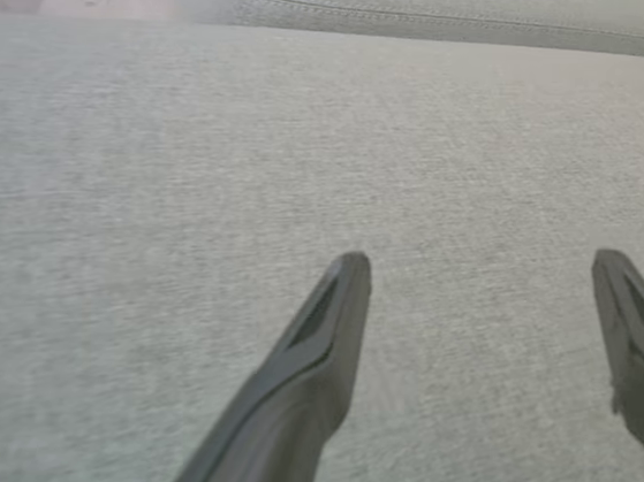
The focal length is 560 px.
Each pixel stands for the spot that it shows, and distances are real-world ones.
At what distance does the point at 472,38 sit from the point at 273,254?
40.0 cm

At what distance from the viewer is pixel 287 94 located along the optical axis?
249 millimetres

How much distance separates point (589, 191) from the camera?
0.675ft

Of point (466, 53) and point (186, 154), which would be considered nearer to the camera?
point (186, 154)

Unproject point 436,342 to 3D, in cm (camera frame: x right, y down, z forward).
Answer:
(3.1, 2.8, 15.2)

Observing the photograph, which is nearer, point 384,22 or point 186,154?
point 186,154

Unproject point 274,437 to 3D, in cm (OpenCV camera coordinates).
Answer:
(-0.5, 2.4, 7.2)

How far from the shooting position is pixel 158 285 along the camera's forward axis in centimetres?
16.4

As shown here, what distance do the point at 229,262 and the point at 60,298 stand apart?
4.0 cm

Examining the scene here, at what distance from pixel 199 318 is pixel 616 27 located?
0.541 meters

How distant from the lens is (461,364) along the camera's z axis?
0.147 meters

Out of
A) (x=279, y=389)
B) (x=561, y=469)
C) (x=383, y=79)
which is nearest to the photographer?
(x=279, y=389)

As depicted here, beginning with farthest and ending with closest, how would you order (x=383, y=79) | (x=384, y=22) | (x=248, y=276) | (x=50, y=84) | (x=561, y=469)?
(x=384, y=22)
(x=383, y=79)
(x=50, y=84)
(x=248, y=276)
(x=561, y=469)

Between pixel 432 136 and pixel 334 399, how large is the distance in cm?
16.4

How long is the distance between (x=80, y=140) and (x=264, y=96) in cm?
7.0

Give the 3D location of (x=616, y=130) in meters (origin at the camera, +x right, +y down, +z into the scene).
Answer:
(0.141, -0.054, 0.249)

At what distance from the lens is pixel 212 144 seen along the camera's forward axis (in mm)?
213

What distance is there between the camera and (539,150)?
226 mm

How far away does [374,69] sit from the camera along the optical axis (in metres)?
0.280

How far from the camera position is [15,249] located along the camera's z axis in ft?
0.566

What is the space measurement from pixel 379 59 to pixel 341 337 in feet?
0.776

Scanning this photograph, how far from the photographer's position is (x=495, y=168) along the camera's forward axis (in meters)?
0.214

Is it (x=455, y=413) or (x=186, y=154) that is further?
(x=186, y=154)
